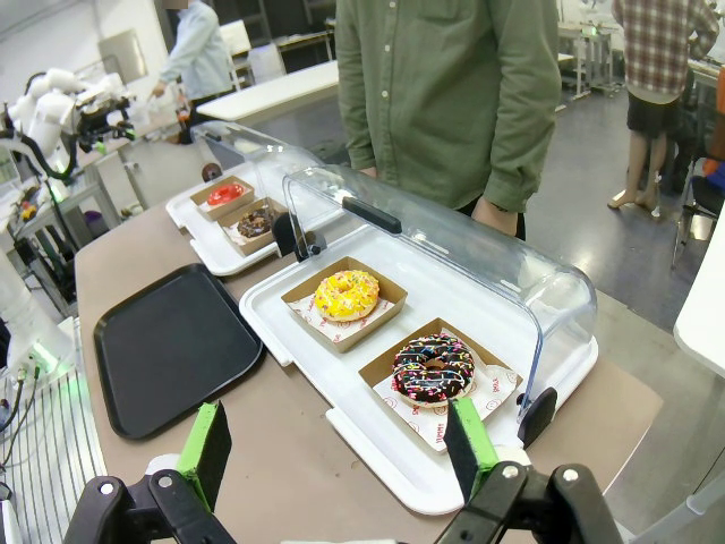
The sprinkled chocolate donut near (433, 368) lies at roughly 44 cm from the camera.
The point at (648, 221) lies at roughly 185 cm from the camera.
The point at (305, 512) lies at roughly 38 cm from the camera.
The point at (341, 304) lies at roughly 56 cm from the camera.
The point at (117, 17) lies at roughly 354 cm from the camera.
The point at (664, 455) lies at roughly 96 cm from the camera.
